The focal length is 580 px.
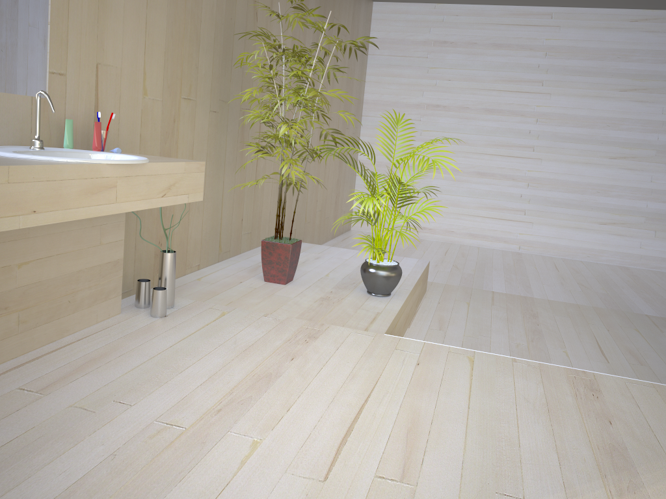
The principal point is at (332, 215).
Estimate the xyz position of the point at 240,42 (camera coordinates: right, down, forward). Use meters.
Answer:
(-0.63, -1.19, 3.96)

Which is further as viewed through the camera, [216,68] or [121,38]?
[216,68]

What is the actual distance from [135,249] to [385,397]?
5.36ft

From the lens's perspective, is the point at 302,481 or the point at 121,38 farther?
the point at 121,38

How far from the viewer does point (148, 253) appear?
10.4ft

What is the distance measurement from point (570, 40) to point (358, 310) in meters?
5.29

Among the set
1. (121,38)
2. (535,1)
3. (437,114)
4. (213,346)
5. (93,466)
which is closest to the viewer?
(93,466)

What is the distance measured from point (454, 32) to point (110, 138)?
5.55 metres

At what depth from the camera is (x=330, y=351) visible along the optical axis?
2.54 m

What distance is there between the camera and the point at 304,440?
177 centimetres

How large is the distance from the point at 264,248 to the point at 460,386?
1.66m

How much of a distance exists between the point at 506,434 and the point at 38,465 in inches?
56.0

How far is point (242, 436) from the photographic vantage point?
5.78ft

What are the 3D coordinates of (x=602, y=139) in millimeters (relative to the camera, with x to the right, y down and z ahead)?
(3244, -911, 6927)

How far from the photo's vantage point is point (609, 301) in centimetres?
509

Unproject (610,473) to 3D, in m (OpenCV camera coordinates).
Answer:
(0.84, 0.79, 1.75)

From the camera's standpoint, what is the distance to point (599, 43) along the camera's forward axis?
683 cm

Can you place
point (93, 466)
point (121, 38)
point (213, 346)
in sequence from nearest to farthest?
point (93, 466)
point (213, 346)
point (121, 38)

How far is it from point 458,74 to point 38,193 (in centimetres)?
639

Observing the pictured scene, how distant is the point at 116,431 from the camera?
172 centimetres

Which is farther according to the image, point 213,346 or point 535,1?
point 535,1

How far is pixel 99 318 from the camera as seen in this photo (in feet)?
8.61

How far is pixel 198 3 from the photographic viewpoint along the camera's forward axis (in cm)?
336
